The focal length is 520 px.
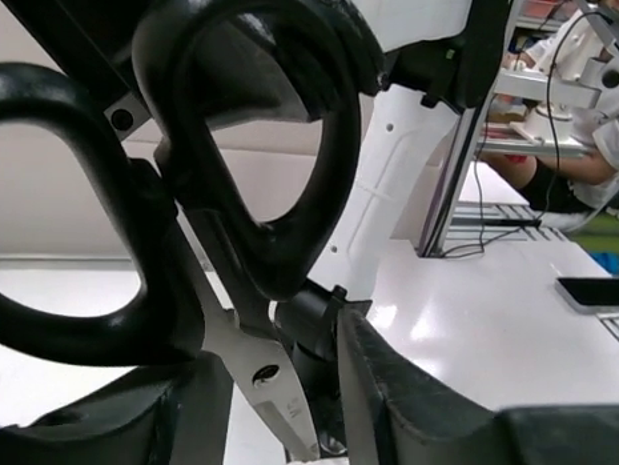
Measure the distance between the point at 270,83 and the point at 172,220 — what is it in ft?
0.086

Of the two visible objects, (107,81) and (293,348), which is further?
(293,348)

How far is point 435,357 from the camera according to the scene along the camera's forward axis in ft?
2.135

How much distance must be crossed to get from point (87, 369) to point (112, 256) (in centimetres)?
23.5

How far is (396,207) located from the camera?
47.6cm

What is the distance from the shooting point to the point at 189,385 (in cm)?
9.1

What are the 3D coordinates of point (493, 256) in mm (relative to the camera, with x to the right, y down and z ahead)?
(315, 42, 892)

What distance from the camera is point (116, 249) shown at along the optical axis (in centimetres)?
77.8

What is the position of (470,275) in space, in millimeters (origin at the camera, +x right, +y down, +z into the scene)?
(257, 69, 830)

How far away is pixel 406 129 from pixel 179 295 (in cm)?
38.6

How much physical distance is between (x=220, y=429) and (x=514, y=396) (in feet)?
1.906

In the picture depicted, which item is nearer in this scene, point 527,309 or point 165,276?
point 165,276

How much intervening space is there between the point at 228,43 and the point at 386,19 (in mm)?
286

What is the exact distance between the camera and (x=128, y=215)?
7.1 cm

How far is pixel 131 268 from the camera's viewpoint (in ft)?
2.355

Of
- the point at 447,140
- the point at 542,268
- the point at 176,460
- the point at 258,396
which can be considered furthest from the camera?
the point at 542,268

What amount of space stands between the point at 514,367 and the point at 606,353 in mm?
157

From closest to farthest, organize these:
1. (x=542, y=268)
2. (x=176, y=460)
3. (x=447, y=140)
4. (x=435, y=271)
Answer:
(x=176, y=460), (x=447, y=140), (x=435, y=271), (x=542, y=268)

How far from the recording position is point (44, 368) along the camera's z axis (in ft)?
1.794

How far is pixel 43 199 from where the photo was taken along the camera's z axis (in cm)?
72.1

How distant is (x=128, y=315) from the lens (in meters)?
0.088

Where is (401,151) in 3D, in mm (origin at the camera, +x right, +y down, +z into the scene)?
(79, -69, 453)

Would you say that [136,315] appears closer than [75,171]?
Yes
